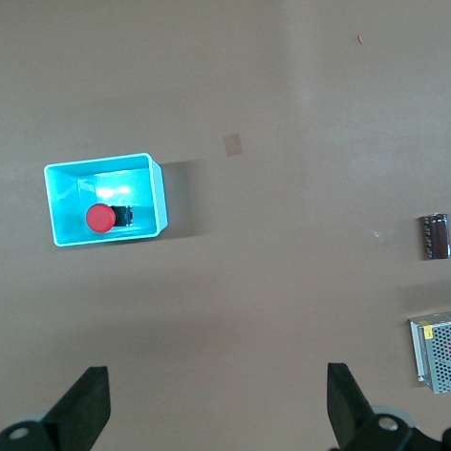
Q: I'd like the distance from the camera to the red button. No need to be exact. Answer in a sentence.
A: I'd say 47 cm.
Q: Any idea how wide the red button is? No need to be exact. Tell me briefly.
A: About 3 cm, judging by the image.
